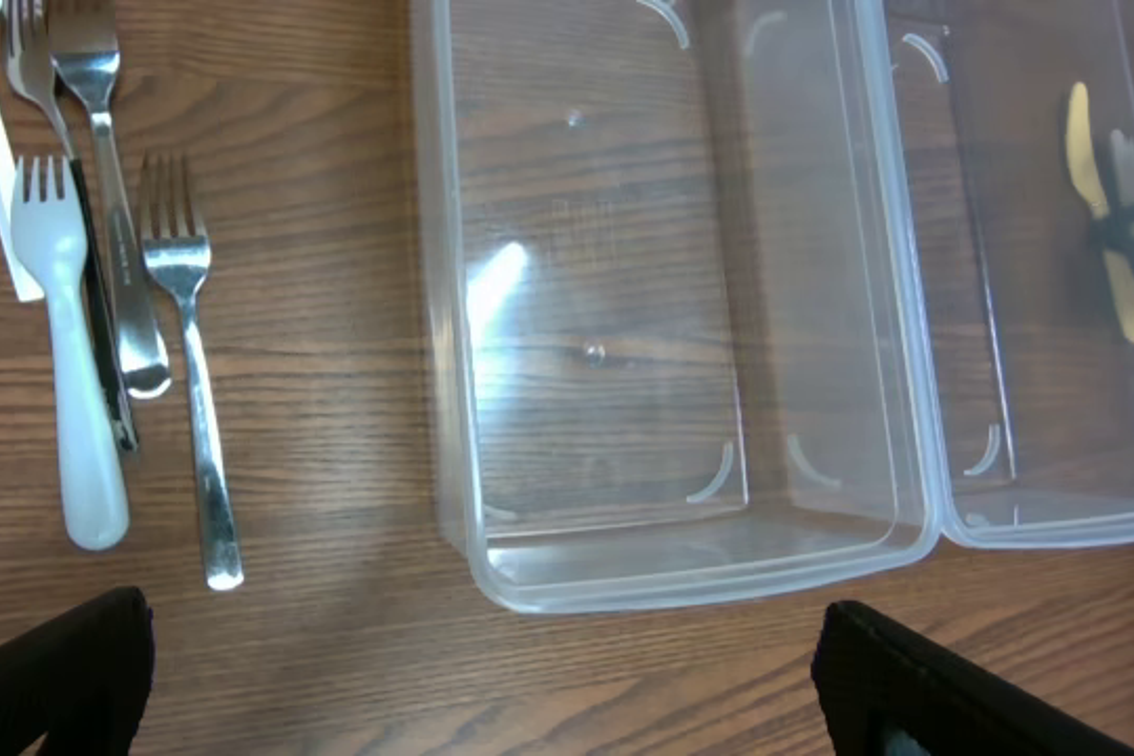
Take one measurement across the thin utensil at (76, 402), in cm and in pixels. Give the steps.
Actual size: about 15.7 cm
Edge pixels: (36, 159), (101, 549)
Size in the image = sqrt((101 - 36)^2 + (549 - 159)^2) = 395 px
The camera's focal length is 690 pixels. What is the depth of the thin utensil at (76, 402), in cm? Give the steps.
Depth = focal length * actual size / size in the image = 690 * 15.7 / 395 = 27.4 cm
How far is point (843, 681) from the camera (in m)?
0.089
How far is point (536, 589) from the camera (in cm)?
21.0
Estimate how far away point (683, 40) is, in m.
0.373
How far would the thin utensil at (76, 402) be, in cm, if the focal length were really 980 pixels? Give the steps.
Depth = focal length * actual size / size in the image = 980 * 15.7 / 395 = 39.0 cm
